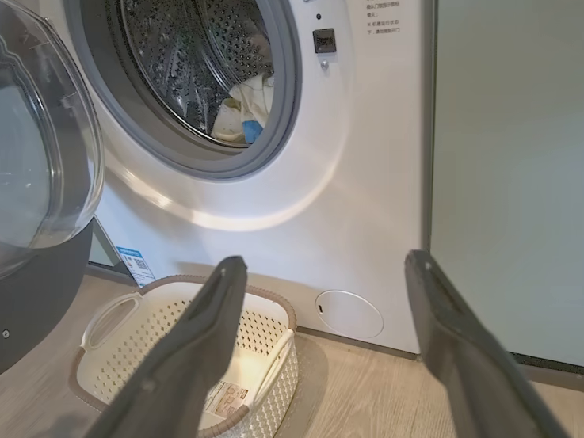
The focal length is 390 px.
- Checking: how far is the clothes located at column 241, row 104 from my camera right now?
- 59.0cm
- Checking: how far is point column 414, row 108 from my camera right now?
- 35.4cm
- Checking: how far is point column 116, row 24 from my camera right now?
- 53.6cm
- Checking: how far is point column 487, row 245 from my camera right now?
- 40.8cm
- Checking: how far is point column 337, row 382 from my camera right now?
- 59.9cm
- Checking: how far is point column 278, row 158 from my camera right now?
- 48.8cm
